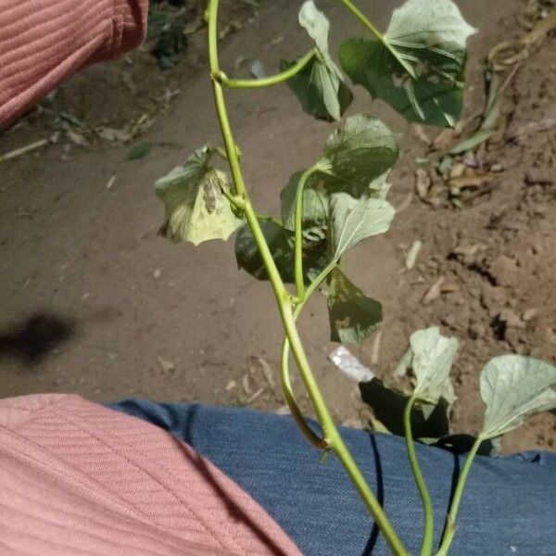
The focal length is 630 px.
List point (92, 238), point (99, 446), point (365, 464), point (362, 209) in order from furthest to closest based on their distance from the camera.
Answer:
point (92, 238) → point (365, 464) → point (99, 446) → point (362, 209)

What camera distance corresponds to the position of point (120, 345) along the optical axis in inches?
68.2

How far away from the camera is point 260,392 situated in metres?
1.54

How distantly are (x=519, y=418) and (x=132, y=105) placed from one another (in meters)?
2.14

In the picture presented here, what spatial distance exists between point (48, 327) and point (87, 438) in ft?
4.49

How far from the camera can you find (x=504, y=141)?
1562 millimetres

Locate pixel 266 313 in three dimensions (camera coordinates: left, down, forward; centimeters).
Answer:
(3, 9, 162)

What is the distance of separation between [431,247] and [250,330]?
494 millimetres

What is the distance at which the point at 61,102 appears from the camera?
2520 millimetres

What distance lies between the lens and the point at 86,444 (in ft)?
1.84

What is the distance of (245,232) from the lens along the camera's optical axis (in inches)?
21.0

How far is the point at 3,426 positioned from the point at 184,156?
167cm

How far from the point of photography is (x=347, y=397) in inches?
56.6

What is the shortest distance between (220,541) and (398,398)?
10.6 inches

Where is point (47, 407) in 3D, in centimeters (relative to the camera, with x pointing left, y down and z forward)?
(23, 13, 62)

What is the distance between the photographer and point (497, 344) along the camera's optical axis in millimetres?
1332

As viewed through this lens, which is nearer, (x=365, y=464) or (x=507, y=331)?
(x=365, y=464)

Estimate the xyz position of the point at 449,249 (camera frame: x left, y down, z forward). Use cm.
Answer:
(-41, -7, 151)

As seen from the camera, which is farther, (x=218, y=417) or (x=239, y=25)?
(x=239, y=25)

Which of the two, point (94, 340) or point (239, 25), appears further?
point (239, 25)

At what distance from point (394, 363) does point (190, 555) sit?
3.36 feet

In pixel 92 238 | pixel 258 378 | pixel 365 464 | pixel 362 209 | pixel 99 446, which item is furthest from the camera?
pixel 92 238

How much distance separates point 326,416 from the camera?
1.13ft
